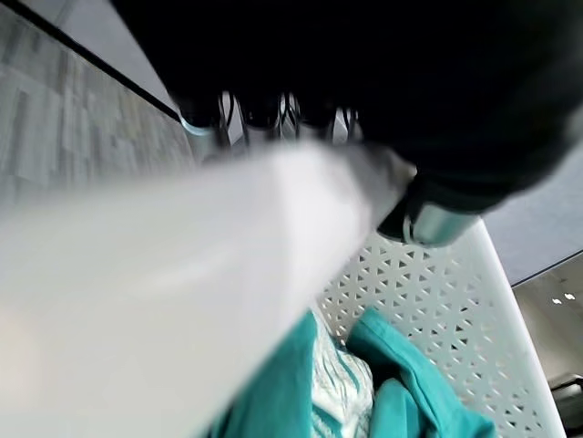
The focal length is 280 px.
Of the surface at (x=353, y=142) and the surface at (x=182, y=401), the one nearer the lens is the surface at (x=182, y=401).
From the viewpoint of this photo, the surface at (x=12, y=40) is 1.036 m away.
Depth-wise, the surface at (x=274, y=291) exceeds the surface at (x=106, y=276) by 0.022 m.
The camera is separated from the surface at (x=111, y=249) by 0.047 m.
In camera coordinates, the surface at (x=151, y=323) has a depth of 0.050 m.
